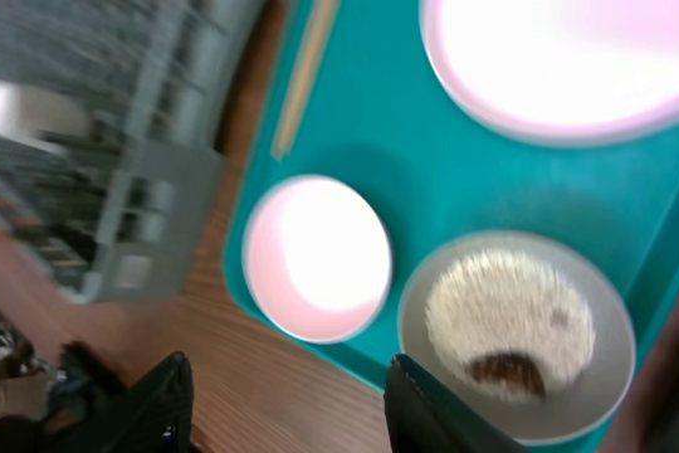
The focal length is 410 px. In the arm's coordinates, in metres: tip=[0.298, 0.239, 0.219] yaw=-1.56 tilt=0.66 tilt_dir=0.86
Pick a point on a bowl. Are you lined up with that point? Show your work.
Bowl: at (548, 422)
Going straight down, the gripper lands at: (442, 274)
Gap right in the image ≈ 0.060 m
Gap up in the image ≈ -0.080 m
Image right, in the arm's axes = (cos(yaw), sin(yaw)) = (cos(-1.56), sin(-1.56)) = (0.011, -1.000)
Image up, in the arm's axes = (-sin(yaw), cos(yaw)) = (1.000, 0.011)
Move = gap right * image right + gap up * image up = 0.060 * (0.011, -1.000) + (-0.080) * (1.000, 0.011) = (-0.079, -0.061) m
Target = tip + move = (0.298, 0.239) + (-0.079, -0.061) = (0.219, 0.178) m
Length of the move = sqrt((-0.079)^2 + (-0.061)^2) = 0.100 m
Lined up (within 0.02 m)? 0.100 >= 0.02, so no
